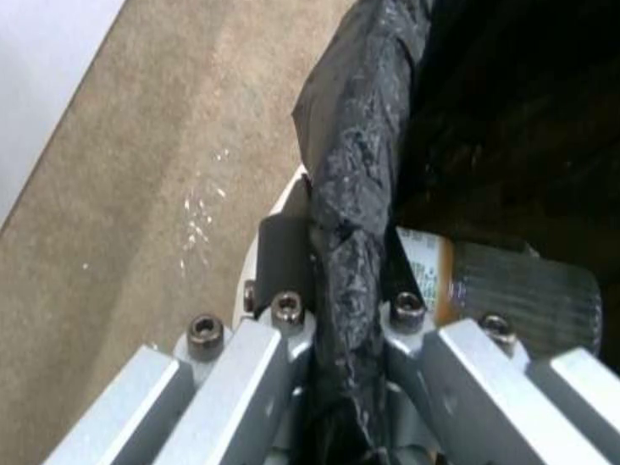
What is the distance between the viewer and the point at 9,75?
1.218ft

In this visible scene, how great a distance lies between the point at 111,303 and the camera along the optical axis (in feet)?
1.50

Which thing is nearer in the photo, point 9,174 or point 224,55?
point 9,174

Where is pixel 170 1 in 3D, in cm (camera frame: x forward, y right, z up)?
(62.1, -21.8, 27.1)

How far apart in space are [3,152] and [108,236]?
0.13 m

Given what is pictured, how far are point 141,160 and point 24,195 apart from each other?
0.14 metres

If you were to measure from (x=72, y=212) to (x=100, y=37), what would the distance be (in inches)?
7.42

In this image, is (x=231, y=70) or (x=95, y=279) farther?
(x=231, y=70)

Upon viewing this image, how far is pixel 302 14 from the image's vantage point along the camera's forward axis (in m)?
0.69

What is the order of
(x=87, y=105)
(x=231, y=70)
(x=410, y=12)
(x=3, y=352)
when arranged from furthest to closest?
(x=231, y=70) > (x=87, y=105) > (x=3, y=352) > (x=410, y=12)

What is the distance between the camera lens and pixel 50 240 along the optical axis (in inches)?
18.06

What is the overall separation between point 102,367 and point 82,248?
0.355 ft

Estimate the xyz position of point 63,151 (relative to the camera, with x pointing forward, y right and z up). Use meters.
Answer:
(0.496, -0.311, 0.077)

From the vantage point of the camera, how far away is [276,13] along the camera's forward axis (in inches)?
26.63

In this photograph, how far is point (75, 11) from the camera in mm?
448

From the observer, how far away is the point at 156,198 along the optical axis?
51.2 centimetres

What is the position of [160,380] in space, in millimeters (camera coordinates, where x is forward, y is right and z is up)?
(80, -29, -22)

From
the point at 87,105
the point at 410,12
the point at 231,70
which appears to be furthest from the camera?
the point at 231,70

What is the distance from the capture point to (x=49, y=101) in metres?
0.46

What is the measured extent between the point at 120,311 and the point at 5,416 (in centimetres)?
12.9

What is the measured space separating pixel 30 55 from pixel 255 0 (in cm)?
37.4

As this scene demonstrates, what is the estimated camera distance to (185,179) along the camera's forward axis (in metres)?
0.53

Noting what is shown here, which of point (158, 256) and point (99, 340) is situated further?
point (158, 256)
